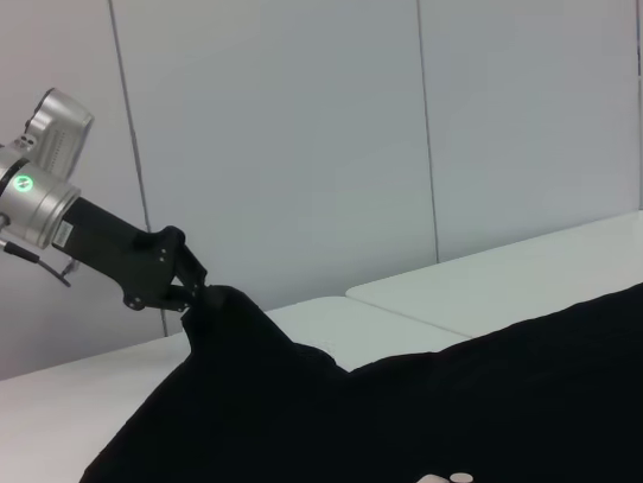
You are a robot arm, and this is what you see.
<question>quick q: pixel (538, 419) farther from cam than pixel (508, 80)?
A. Yes
B. No</question>
<answer>B</answer>
<question>Could you figure out which of pixel (570, 113) and pixel (307, 401) is farther away?
A. pixel (570, 113)
B. pixel (307, 401)</question>
<answer>A</answer>
<question>distance from camera to pixel (350, 122)?
A. 0.928 m
B. 1.868 m</question>
<answer>A</answer>
<question>what is distance of pixel (539, 95) to the camera
A. 1.038 m
B. 0.707 m</question>
<answer>A</answer>
<question>If I'm looking through this camera, how far away is pixel (449, 45)?
A. 0.607 m
B. 0.969 m</question>
<answer>B</answer>
